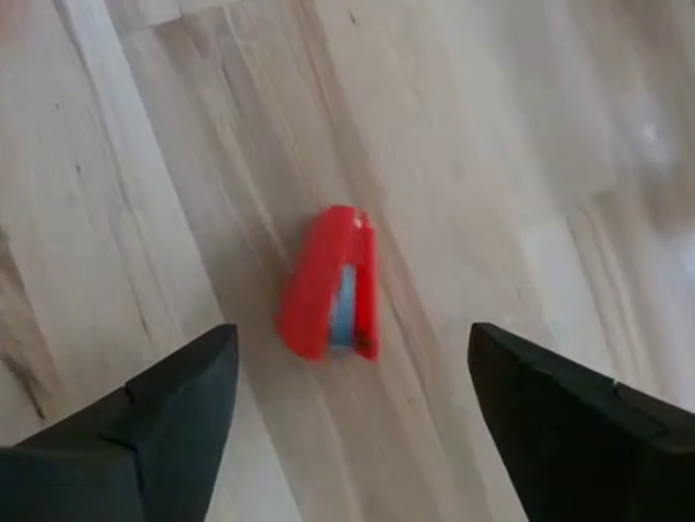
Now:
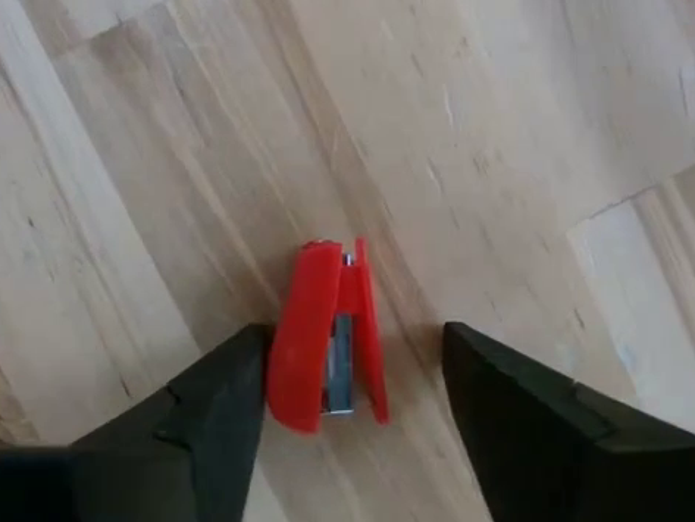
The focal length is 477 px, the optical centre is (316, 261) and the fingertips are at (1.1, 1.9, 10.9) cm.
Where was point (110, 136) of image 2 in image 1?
[161, 104]
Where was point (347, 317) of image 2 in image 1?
[352, 269]
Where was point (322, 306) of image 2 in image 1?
[335, 257]
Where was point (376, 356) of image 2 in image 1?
[373, 303]
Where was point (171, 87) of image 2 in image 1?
[218, 73]
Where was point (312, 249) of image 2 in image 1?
[328, 211]
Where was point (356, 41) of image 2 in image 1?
[369, 62]
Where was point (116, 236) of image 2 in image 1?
[154, 187]
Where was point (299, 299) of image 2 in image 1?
[314, 251]
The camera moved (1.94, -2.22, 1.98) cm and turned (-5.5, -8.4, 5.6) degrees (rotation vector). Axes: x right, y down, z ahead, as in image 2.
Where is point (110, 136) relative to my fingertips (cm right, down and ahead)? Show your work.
Match in image 1: (161, 104)
Lens distortion: small
Corrected for the turn = (161, 104) rotated by (5.5, 8.4, -5.6) degrees = (215, 71)
Disparity in x = 215 - 110 = 105 px
Pixels from centre = 215 - 316 = -101 px
Depth = (focal length × move right - pixels from centre × move ahead) / disparity = (477 × 1.94 - (-101) × 1.98) / 105 = (925.38 - (-199.98)) / 105 = 1125.36 / 105 = 10.7 cm
Right of the camera = (x - centre x) × depth / focal length = (110 - 316) × 10.7 / 477 = -4.6 cm
Down from the camera = (y - centre y) × depth / focal length = (136 - 261) × 10.7 / 477 = -2.8 cm
Offset = (right, down, depth) - fingertips = (-4.6, -2.8, 10.7) - (1.1, 1.9, 10.9) = (-5.7, -4.7, -0.2) cm
Is that point where the fingertips would close? no
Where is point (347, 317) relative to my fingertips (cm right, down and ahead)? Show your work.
Match in image 1: (352, 269)
Lens distortion: small
Corrected for the turn = (352, 269) rotated by (5.5, 8.4, -5.6) degrees = (422, 216)
Disparity in y = 216 - 317 = -101 px
Pixels from centre = 216 - 261 = -45 px
Depth = (focal length × move down - pixels from centre × move ahead) / disparity = (477 × (-2.22) - (-45) × 1.98) / (-101) = (-1058.94 - (-89.1)) / (-101) = -969.84 / (-101) = 9.6 cm
Right of the camera = (x - centre x) × depth / focal length = (347 - 316) × 9.6 / 477 = 0.6 cm
Down from the camera = (y - centre y) × depth / focal length = (317 - 261) × 9.6 / 477 = 1.1 cm
Offset = (right, down, depth) - fingertips = (0.6, 1.1, 9.6) - (1.1, 1.9, 10.9) = (-0.5, -0.8, -1.3) cm
Is that point where the fingertips would close? maybe
